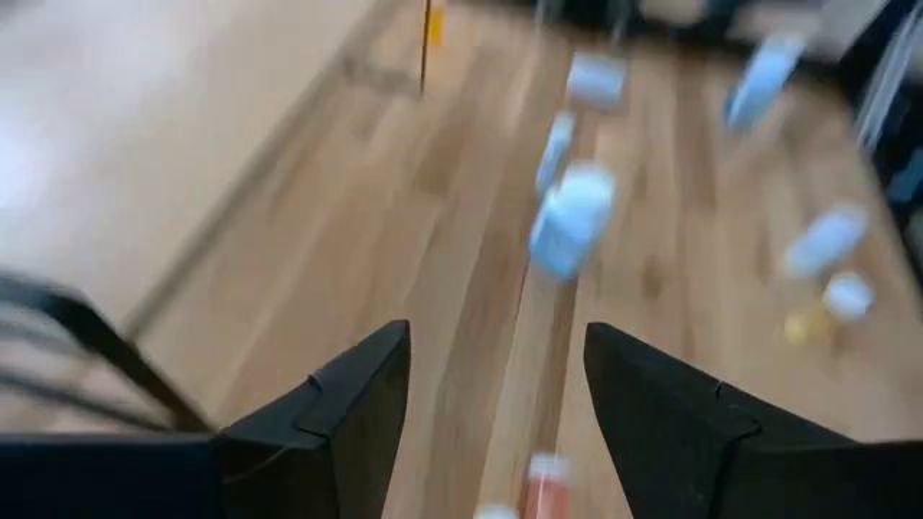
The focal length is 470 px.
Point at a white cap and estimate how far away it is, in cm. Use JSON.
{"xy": [851, 293], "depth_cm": 34.6}
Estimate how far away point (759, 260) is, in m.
0.439
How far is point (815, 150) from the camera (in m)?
0.554
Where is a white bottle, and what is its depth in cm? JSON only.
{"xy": [579, 202], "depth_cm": 34.1}
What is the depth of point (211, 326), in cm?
33.7
